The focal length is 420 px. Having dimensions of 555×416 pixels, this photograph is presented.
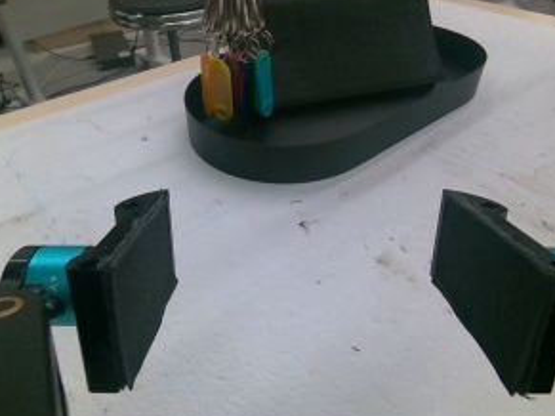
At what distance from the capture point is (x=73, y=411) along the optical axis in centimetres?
16.6

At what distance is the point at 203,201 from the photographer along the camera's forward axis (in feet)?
0.88

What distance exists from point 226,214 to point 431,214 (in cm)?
12.8

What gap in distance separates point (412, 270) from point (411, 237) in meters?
0.03

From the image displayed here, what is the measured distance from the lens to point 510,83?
401 millimetres

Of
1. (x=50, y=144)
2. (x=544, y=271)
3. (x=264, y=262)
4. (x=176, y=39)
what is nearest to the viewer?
(x=544, y=271)

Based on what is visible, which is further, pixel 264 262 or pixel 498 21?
pixel 498 21

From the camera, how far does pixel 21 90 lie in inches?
64.91

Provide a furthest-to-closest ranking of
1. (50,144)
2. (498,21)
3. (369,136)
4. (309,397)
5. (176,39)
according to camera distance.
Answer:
(176,39), (498,21), (50,144), (369,136), (309,397)

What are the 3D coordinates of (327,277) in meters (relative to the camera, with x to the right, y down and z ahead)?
(0.026, 0.037, 0.220)

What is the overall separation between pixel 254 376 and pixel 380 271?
88mm

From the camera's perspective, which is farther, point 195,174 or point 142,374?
point 195,174

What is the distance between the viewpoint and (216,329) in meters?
0.20

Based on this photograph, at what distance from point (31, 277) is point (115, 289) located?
0.02m

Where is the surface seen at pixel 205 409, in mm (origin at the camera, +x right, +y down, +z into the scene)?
(-30, 83, 168)

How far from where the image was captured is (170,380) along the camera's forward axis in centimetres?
17.7

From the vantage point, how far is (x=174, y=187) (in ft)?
0.92

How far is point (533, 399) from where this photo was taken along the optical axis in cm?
17.1

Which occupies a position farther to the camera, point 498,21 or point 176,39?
point 176,39

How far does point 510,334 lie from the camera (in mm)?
81

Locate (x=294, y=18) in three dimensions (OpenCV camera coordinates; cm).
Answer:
(1.4, -15.6, 34.2)

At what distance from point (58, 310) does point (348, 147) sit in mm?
227

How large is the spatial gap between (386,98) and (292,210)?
176mm
